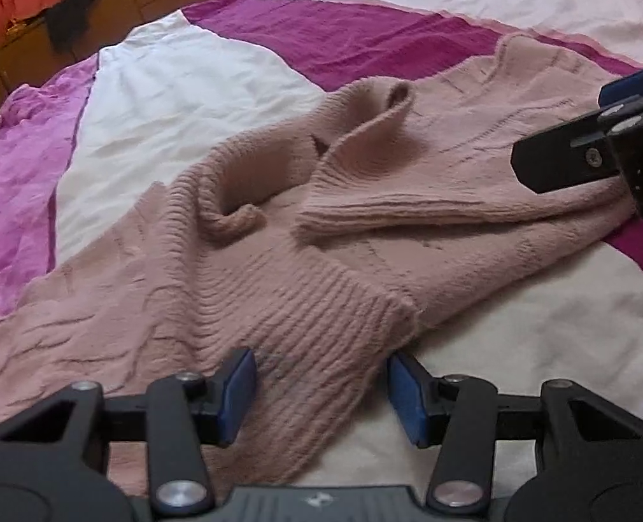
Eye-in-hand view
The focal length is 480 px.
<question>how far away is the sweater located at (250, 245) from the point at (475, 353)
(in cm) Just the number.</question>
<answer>11.6</answer>
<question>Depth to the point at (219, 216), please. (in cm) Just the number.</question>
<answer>23.3</answer>
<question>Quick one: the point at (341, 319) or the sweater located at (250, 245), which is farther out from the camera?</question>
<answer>sweater located at (250, 245)</answer>
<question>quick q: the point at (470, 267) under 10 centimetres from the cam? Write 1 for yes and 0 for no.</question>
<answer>0</answer>
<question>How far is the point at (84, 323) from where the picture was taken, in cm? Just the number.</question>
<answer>23.4</answer>
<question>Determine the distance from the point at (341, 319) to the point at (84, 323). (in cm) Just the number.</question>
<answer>15.5</answer>
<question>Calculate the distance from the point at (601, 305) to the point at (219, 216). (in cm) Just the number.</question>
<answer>17.8</answer>
